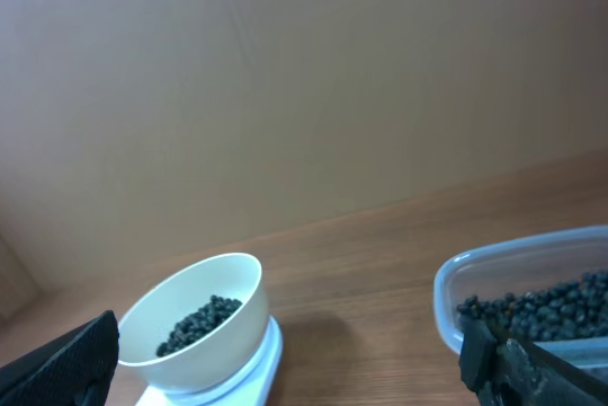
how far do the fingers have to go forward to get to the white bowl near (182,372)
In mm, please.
About 150 mm.
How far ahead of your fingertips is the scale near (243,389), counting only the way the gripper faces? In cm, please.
About 16.9 cm.
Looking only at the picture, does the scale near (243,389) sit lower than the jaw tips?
Yes.
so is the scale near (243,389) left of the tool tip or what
Yes.
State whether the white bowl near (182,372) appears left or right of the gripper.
Left.
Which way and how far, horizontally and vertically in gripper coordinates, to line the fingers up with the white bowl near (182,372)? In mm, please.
Left 97 mm / down 190 mm.
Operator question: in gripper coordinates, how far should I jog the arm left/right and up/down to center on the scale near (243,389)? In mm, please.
Left 51 mm / down 234 mm.
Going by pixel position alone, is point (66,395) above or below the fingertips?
Below.
